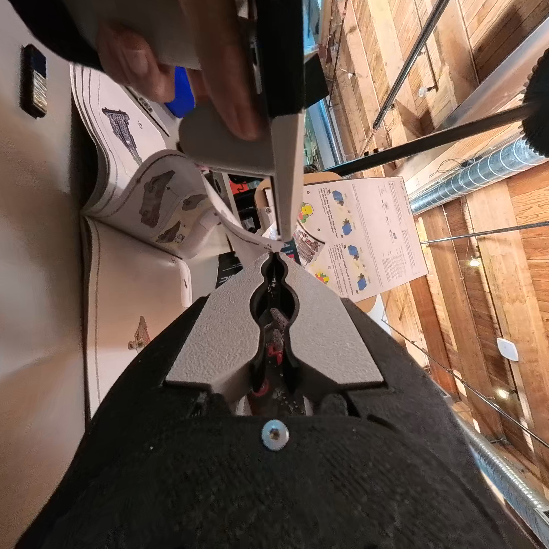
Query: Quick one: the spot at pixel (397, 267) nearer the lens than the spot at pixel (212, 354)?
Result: no
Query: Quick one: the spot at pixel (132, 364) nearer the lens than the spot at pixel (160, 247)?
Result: yes
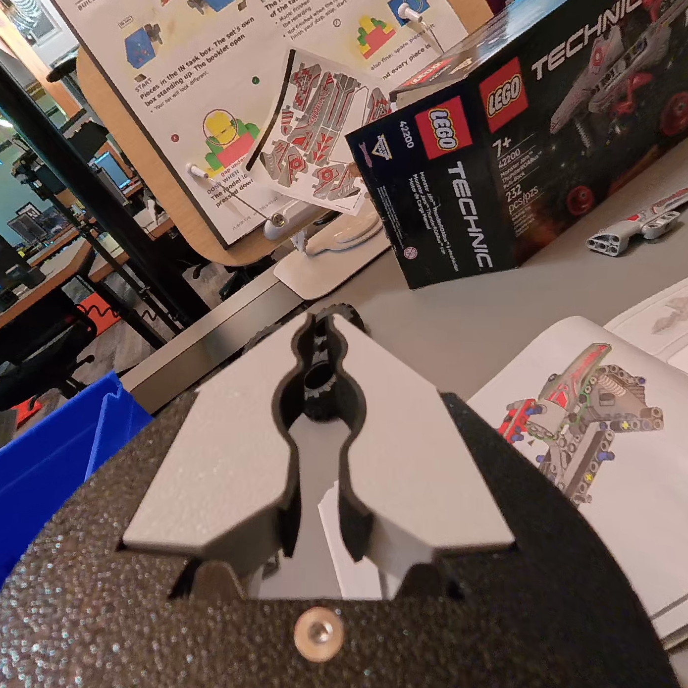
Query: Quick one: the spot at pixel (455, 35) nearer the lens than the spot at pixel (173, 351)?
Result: yes
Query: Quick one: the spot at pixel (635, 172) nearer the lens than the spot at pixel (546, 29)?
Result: no
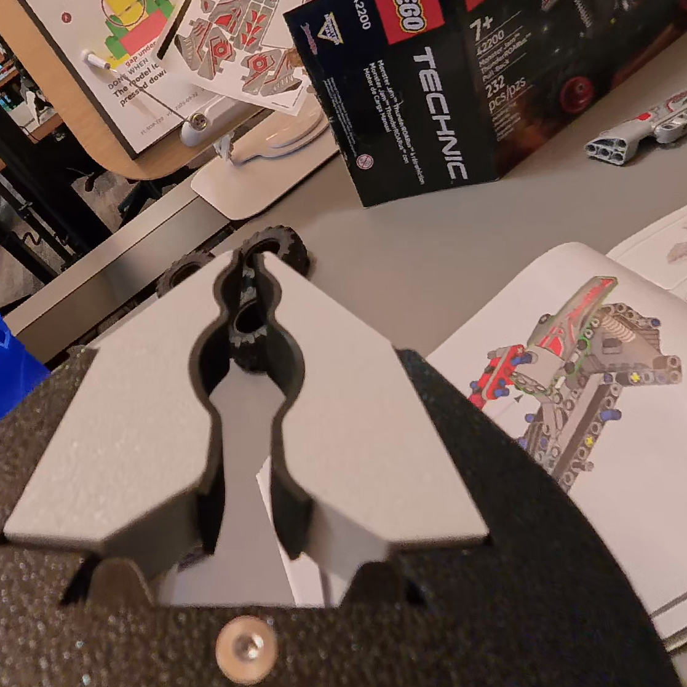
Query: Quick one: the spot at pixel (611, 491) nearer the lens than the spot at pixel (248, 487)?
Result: yes
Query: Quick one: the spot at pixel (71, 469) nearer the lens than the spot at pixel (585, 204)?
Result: yes
